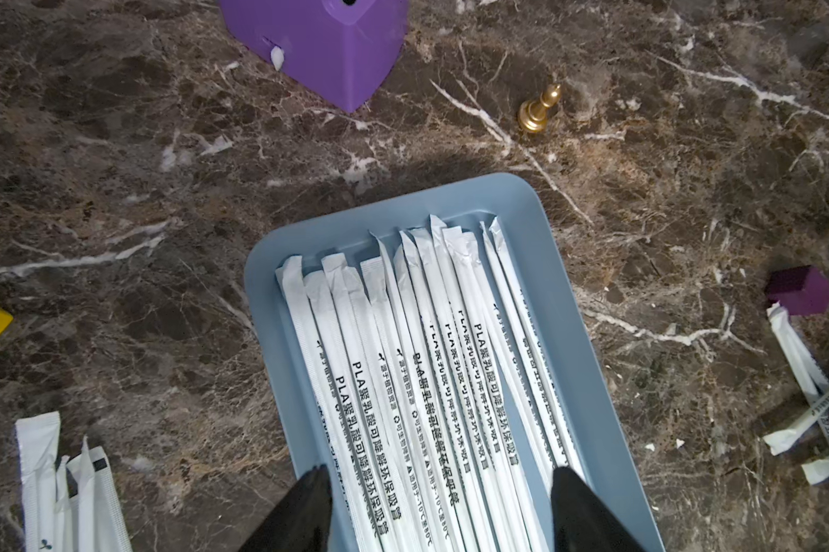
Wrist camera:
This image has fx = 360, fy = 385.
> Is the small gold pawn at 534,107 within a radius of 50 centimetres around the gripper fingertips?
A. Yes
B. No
A
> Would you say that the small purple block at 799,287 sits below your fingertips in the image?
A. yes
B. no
B
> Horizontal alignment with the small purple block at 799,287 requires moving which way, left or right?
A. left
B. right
B
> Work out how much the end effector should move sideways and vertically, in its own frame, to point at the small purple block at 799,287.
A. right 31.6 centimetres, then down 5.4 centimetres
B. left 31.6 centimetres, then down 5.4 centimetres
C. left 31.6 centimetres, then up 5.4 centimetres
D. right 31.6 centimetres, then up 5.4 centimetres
A
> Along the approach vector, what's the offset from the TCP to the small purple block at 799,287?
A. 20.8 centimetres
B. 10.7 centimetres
A
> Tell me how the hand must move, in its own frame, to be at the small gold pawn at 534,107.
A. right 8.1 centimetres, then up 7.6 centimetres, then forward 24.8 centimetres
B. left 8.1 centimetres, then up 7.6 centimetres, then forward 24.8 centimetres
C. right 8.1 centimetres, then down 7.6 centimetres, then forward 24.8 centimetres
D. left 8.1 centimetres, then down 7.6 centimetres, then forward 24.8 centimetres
A
